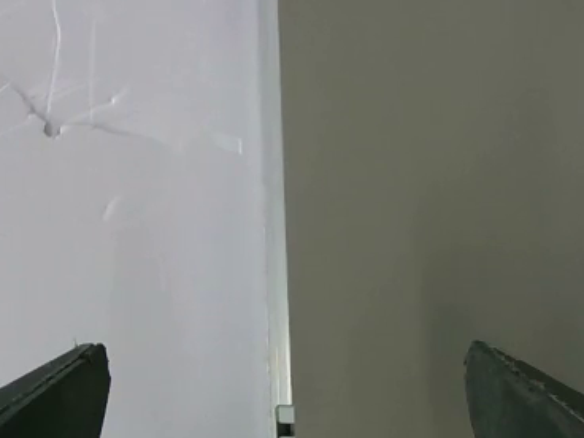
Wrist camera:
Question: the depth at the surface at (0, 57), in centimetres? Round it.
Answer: 33 cm

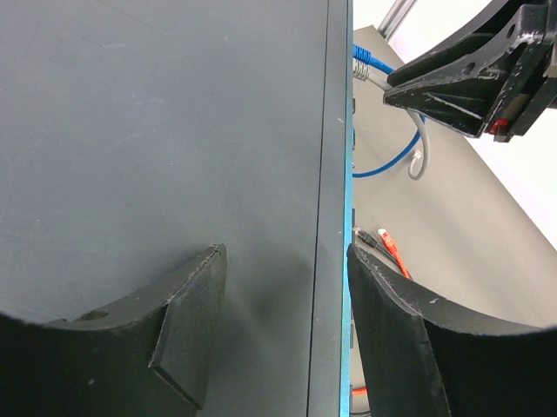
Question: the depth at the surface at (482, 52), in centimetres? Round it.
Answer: 21 cm

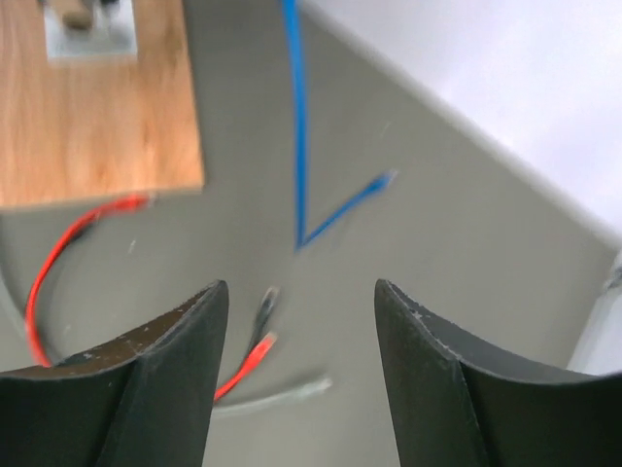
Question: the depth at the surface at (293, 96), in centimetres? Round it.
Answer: 49 cm

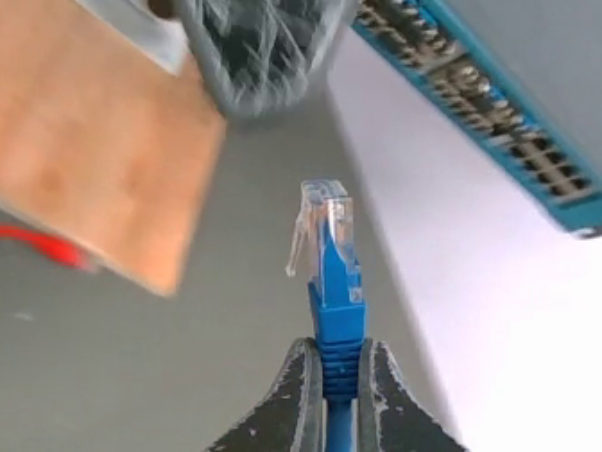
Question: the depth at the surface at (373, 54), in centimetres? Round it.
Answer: 72 cm

